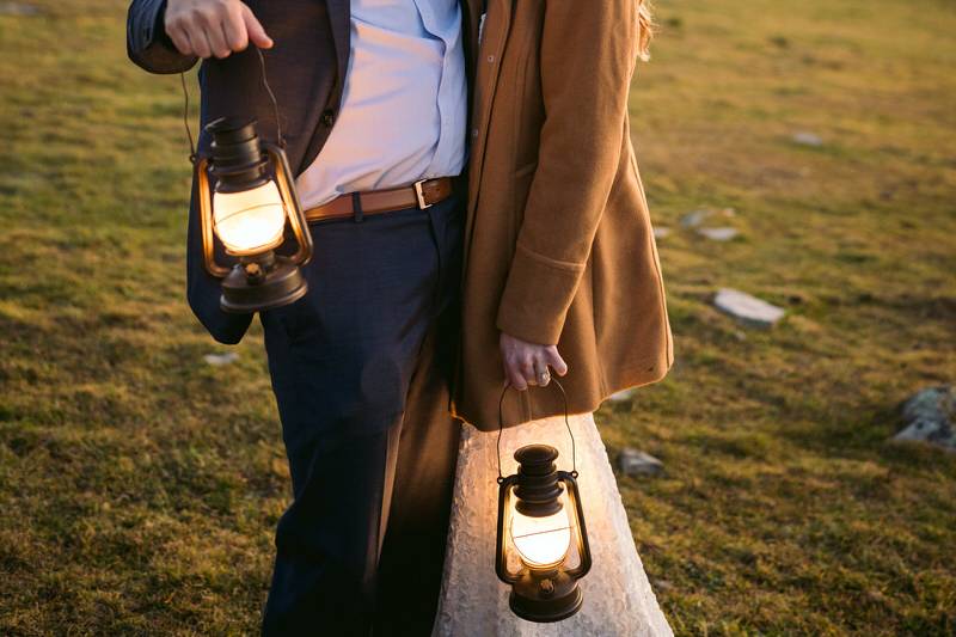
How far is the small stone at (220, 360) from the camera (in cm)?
502.1
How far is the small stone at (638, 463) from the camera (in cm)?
435.5
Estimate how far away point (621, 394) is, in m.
5.04
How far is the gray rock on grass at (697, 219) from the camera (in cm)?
829.7
